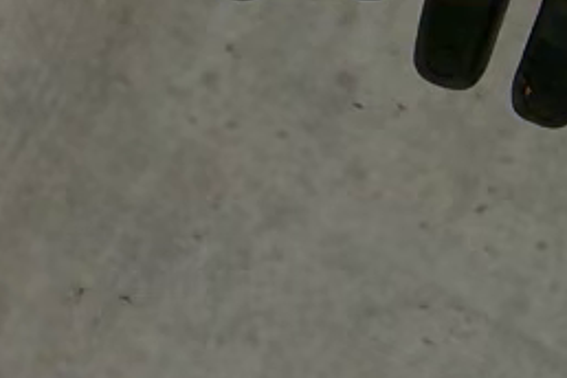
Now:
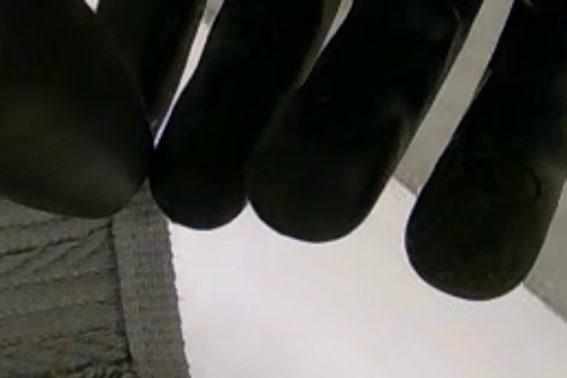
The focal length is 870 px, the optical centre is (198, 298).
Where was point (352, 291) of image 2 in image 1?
out of view
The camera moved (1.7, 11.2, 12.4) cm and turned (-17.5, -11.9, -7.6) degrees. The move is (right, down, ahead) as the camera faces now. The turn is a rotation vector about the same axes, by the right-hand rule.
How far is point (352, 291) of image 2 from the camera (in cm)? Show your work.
Same point in image 1: out of view, so can't triangulate
Depth by eye ≈ 47.5 cm
